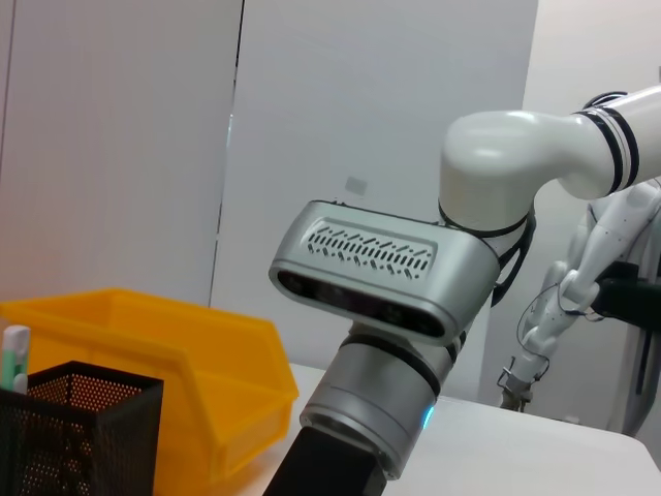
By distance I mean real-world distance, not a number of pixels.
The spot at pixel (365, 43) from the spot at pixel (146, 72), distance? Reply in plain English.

Straight-line distance, the spot at pixel (365, 43) to the spot at pixel (146, 72): 30.1 cm.

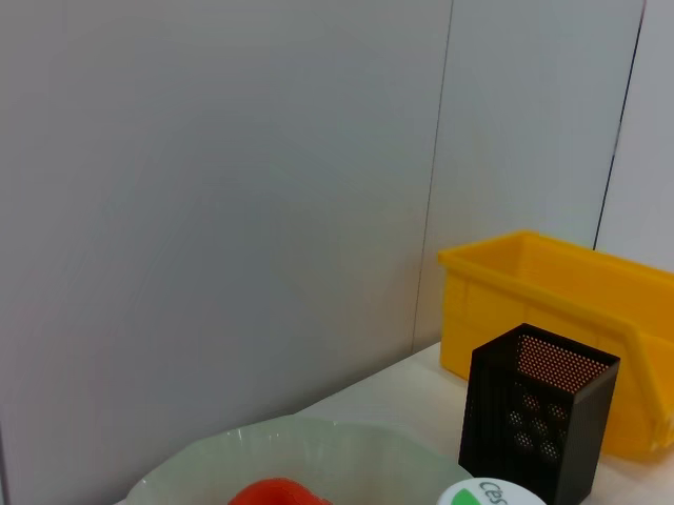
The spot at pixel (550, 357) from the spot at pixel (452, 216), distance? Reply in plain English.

Straight-line distance, the spot at pixel (550, 357) to the spot at pixel (452, 216): 21.9 cm.

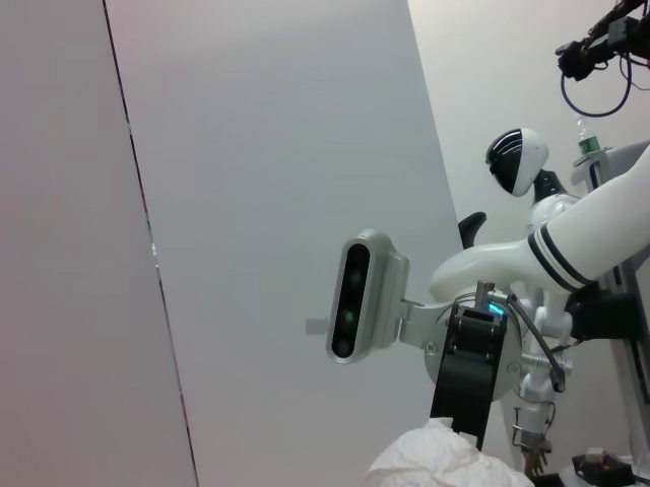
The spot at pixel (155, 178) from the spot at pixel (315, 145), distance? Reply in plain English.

Straight-line distance, the spot at pixel (155, 178) to the spot at pixel (315, 145): 21.8 cm.

